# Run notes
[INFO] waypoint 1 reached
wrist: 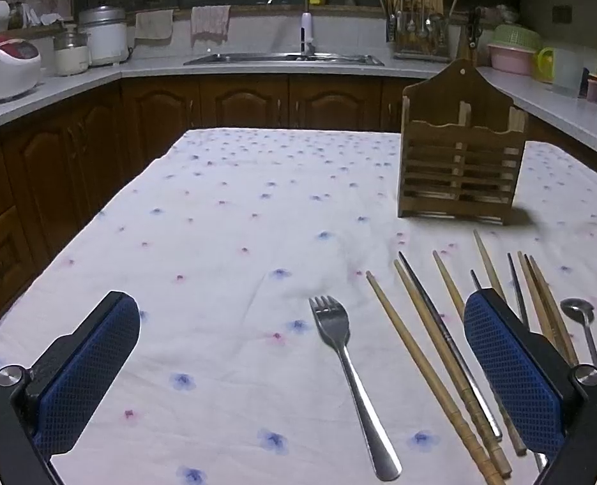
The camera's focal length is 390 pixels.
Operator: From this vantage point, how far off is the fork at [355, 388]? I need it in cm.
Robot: 24.9 centimetres
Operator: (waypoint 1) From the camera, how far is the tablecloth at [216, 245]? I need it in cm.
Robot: 39.9 centimetres
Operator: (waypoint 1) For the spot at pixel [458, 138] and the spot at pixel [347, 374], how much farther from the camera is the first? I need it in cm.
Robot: 13.5 centimetres
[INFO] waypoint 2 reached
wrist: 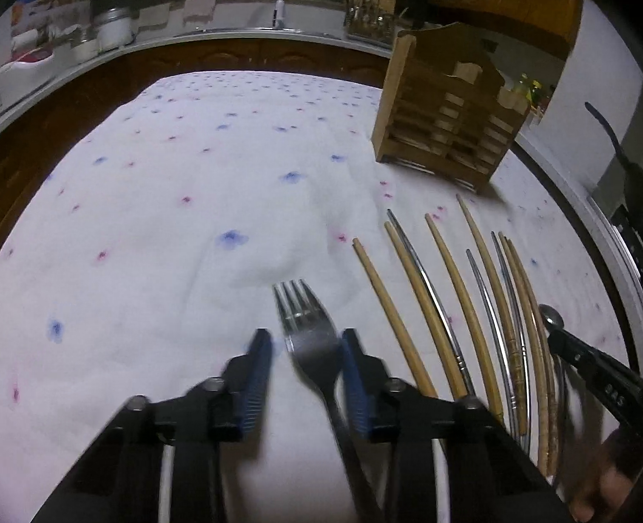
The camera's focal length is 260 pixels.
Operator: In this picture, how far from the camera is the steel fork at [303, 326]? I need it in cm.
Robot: 12.1 centimetres
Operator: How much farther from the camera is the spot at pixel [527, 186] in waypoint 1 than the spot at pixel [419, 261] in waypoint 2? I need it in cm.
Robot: 35.2 centimetres
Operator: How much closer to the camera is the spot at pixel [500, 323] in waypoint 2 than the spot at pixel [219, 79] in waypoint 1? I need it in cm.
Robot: 122.9 centimetres
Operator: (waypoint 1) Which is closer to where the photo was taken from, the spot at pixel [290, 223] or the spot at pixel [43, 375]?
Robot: the spot at pixel [43, 375]
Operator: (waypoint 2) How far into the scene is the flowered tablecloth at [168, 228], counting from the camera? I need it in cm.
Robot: 15.0 centimetres
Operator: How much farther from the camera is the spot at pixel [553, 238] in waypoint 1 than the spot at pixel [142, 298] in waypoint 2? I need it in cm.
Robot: 28.0 centimetres
